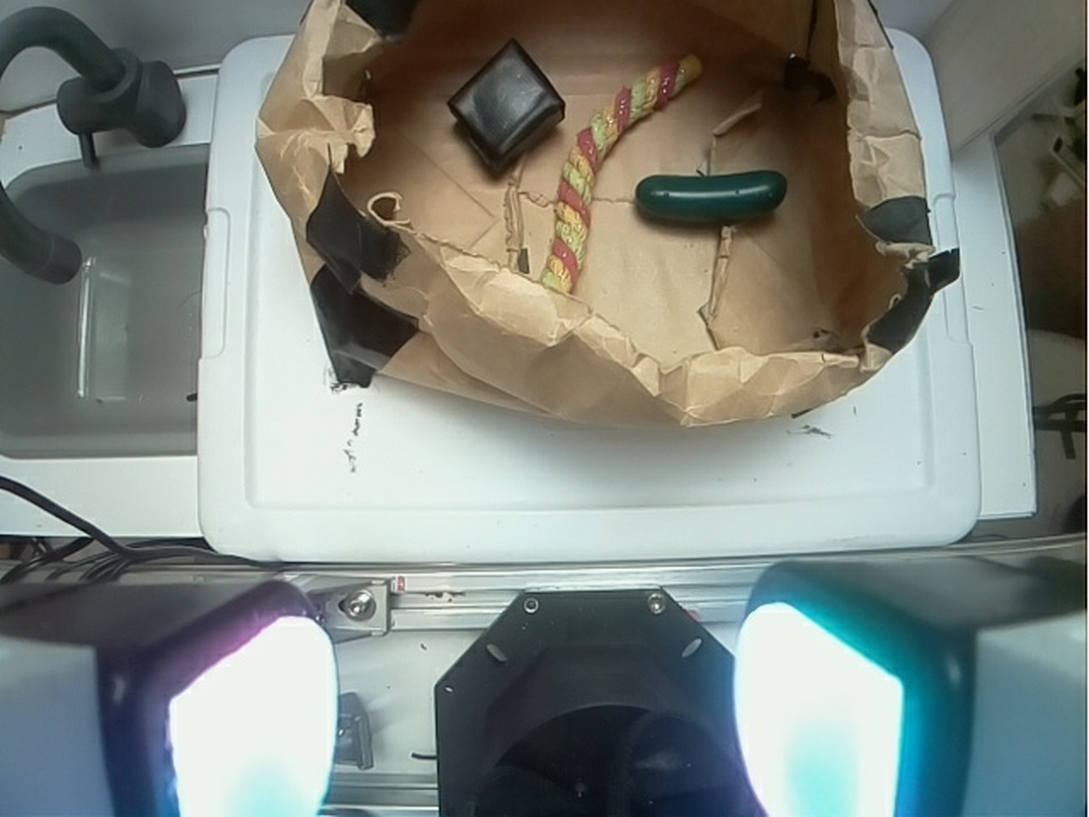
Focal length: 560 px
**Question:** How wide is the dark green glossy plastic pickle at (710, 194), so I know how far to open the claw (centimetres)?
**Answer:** Close to 2.4 cm.

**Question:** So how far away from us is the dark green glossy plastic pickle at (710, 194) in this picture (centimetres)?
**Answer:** About 27.9 cm from the camera.

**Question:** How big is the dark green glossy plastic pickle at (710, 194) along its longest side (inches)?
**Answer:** Probably 3.0 in.

